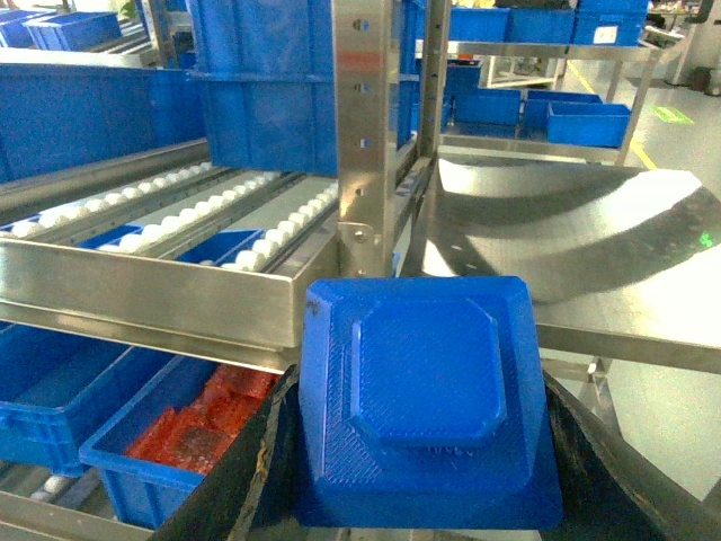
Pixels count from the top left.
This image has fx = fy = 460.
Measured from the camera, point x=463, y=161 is 103.8 centimetres away.
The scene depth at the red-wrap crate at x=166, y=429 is 82.6 centimetres.
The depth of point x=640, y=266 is 65.8 centimetres.
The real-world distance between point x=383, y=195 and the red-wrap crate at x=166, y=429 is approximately 64.1 centimetres.
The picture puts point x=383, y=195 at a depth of 45.9 centimetres.
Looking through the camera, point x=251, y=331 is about 41.1 centimetres away.
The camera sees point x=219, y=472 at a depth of 6.3 centimetres.
